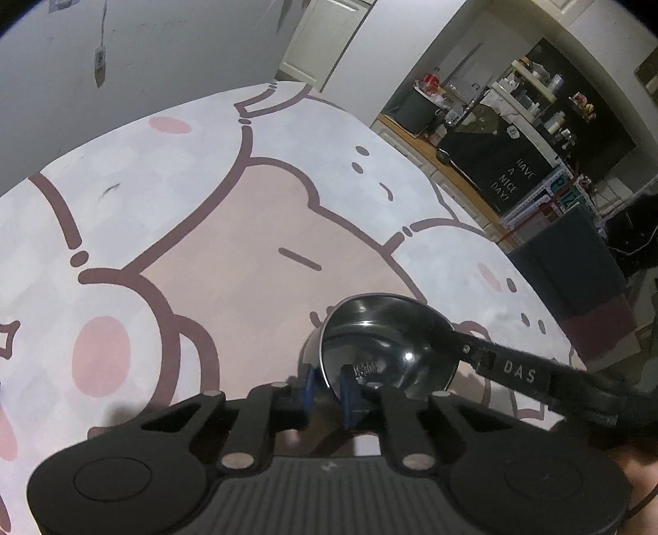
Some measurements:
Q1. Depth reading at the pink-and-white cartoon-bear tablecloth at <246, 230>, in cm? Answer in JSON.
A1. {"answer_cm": 23.7}

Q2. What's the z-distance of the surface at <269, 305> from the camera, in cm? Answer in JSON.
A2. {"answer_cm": 21.8}

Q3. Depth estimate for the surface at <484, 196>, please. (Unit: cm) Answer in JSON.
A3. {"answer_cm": 173.4}

